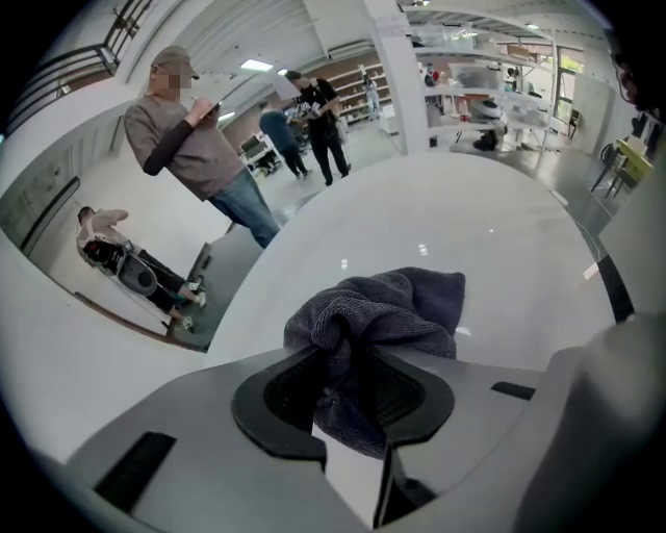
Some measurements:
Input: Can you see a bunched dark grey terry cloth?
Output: Yes
